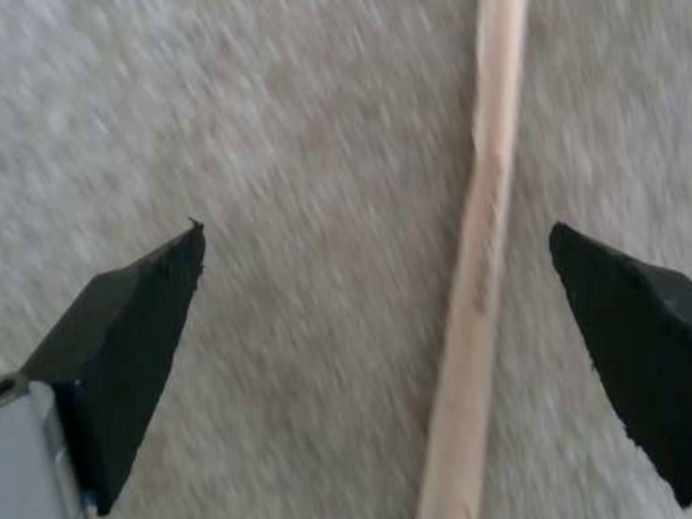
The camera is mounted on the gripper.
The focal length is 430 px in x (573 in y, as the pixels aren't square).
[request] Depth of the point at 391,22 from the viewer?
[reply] I'd say 16.0 cm.
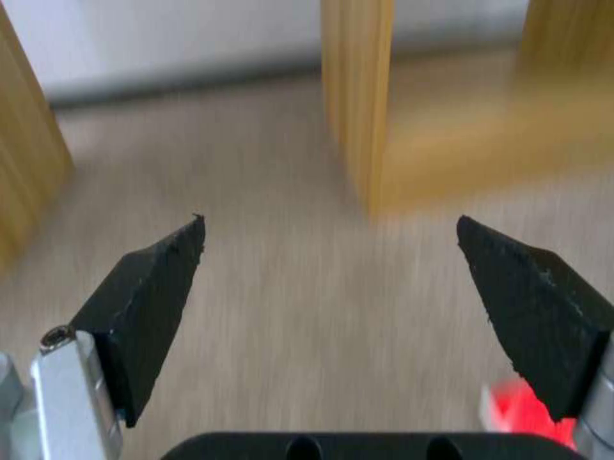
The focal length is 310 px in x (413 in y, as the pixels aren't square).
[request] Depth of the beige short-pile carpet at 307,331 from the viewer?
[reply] I'd say 32.0 cm.
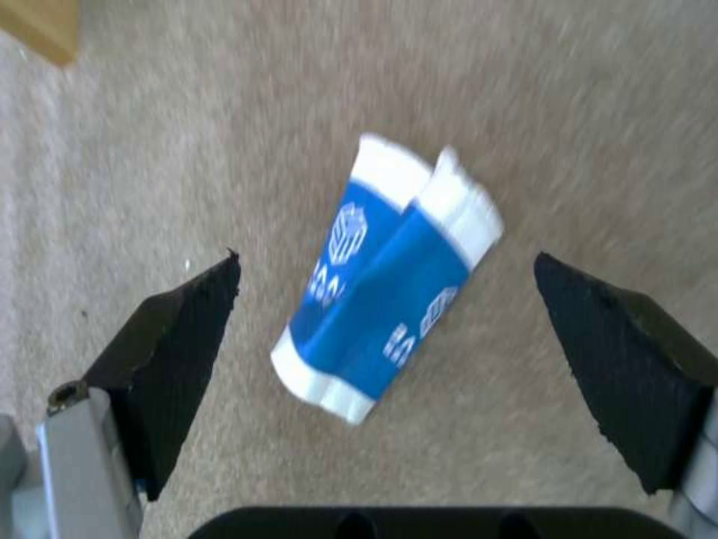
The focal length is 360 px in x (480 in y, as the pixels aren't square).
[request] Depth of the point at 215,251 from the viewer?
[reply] I'd say 24.1 cm.
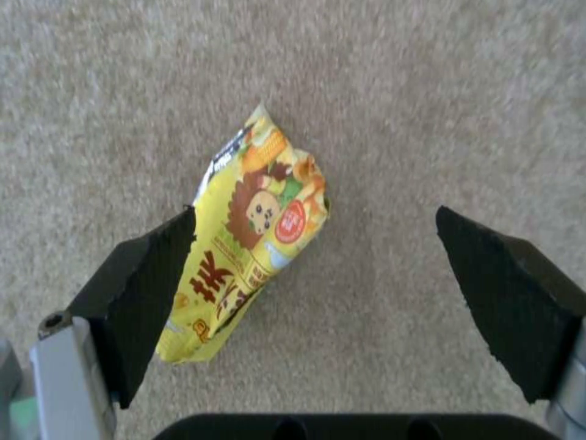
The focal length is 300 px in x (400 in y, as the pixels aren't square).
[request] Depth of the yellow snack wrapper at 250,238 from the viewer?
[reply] I'd say 15.6 cm.
